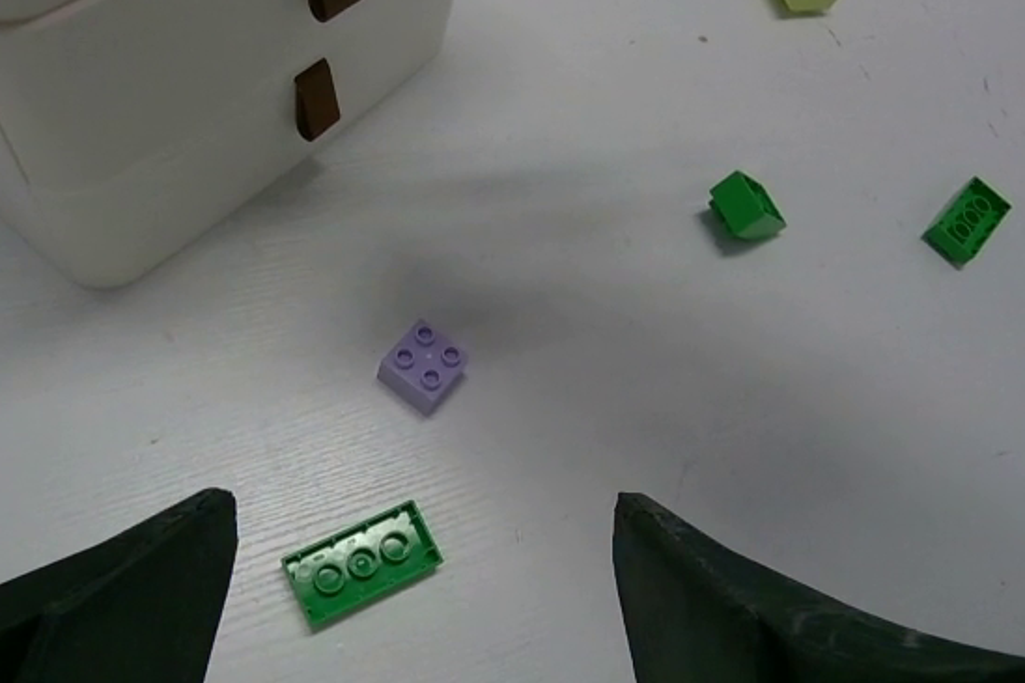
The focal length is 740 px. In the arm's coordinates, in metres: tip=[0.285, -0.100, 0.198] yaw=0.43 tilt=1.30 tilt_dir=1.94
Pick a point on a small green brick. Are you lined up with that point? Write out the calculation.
Small green brick: at (383, 553)
Where the gripper would land if it went straight down: (342, 630)
Gap right in the picture ~ 0.015 m
Gap up in the picture ~ 0.032 m
Picture right, in the arm's axes = (cos(yaw), sin(yaw)) = (cos(0.43), sin(0.43)) = (0.909, 0.417)
Picture up, in the arm's axes = (-sin(yaw), cos(yaw)) = (-0.417, 0.909)
Move = gap right * picture right + gap up * picture up = 0.015 * (0.909, 0.417) + 0.032 * (-0.417, 0.909) = (0.000, 0.035) m
Target = tip + move = (0.285, -0.100) + (0.000, 0.035) = (0.285, -0.065) m
Distance to move = sqrt(0.000**2 + 0.035**2) = 0.035 m
Lined up (within 0.02 m)? 0.035 >= 0.02, so no
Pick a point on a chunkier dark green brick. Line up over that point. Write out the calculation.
Chunkier dark green brick: at (742, 202)
Where the gripper would land if it went straight down: (342, 630)
Gap right in the picture ~ 0.205 m
Gap up in the picture ~ 0.237 m
Picture right, in the arm's axes = (cos(yaw), sin(yaw)) = (cos(0.43), sin(0.43)) = (0.909, 0.417)
Picture up, in the arm's axes = (-sin(yaw), cos(yaw)) = (-0.417, 0.909)
Move = gap right * picture right + gap up * picture up = 0.205 * (0.909, 0.417) + 0.237 * (-0.417, 0.909) = (0.088, 0.301) m
Target = tip + move = (0.285, -0.100) + (0.088, 0.301) = (0.373, 0.201) m
Distance to move = sqrt(0.088**2 + 0.301**2) = 0.314 m
Lined up to begin with (within 0.02 m)? 0.314 >= 0.02, so no
